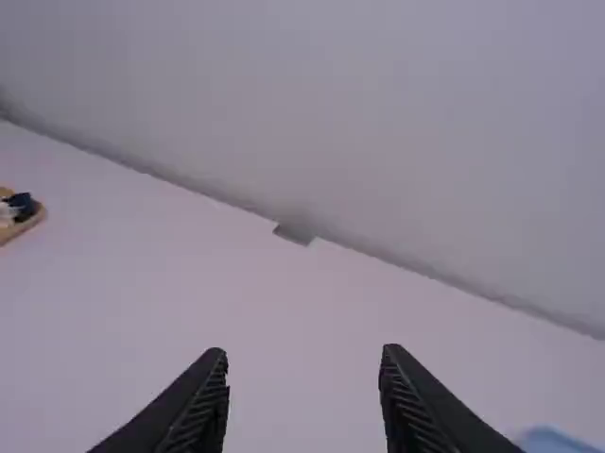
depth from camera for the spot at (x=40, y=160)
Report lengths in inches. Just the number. 27.7
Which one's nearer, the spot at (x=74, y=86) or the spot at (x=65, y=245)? spot at (x=65, y=245)
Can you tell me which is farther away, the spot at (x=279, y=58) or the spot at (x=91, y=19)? spot at (x=91, y=19)
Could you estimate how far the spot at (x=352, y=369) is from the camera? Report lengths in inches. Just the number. 17.1
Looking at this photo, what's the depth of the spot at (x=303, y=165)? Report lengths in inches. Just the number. 22.8
